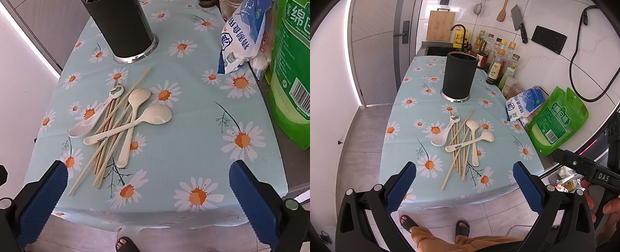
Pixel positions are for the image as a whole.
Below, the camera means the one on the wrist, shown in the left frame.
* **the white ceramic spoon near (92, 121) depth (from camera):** 37.0 centimetres
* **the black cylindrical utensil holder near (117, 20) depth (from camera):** 35.1 centimetres
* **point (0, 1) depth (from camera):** 106.1 centimetres
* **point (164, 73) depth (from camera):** 38.1 centimetres
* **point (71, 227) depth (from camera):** 121.4 centimetres
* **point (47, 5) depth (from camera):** 121.9 centimetres
